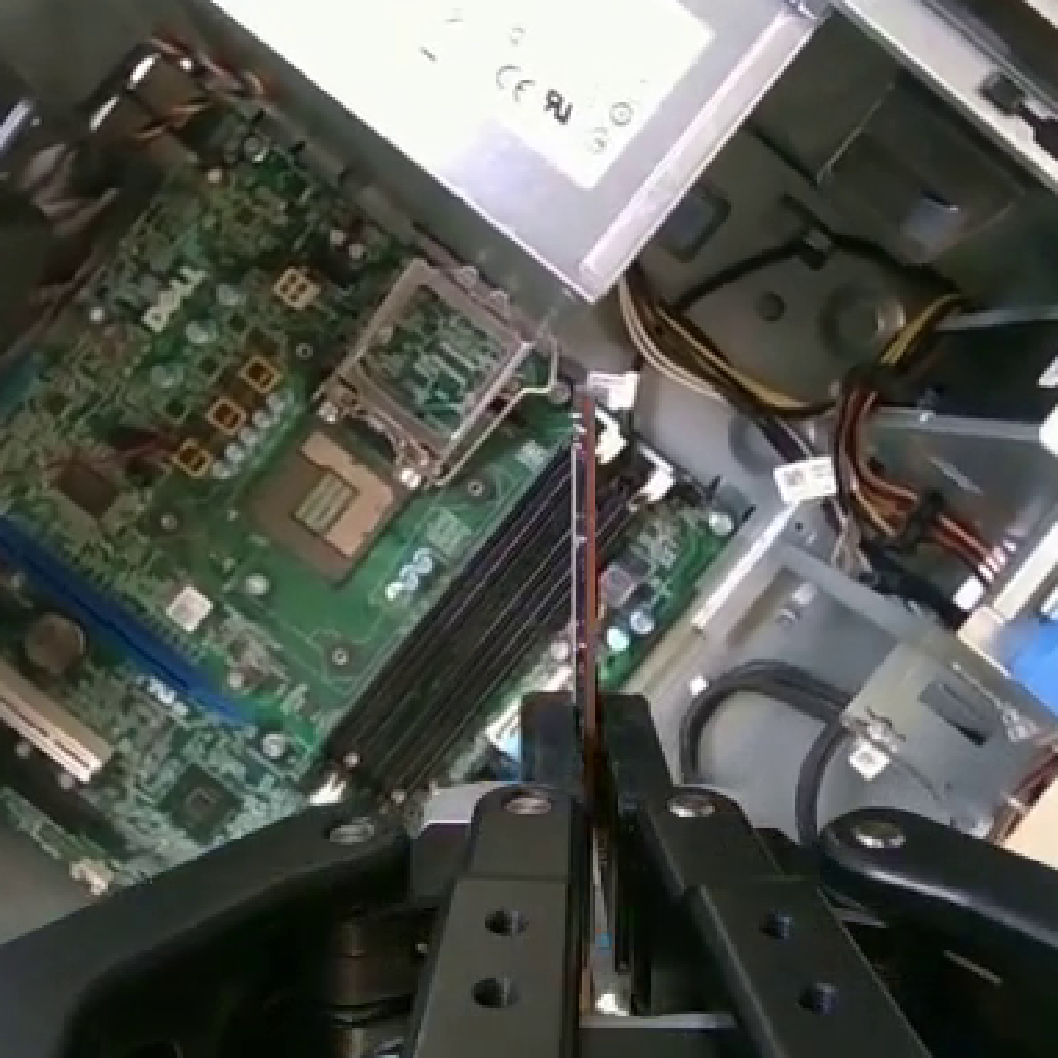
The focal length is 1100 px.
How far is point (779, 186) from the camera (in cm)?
38.5
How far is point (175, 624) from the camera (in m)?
0.380
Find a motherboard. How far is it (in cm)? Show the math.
Position in the image: (234, 569)
Opposite edges: (24, 831), (459, 267)
Size in the image = sqrt((459 - 24)^2 + (831 - 267)^2) = 712 px
Real size: about 24.9 cm
Distance from the camera = focal length * real size / size in the image = 1100 * 24.9 / 712 = 38.5 cm
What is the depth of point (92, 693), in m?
0.379
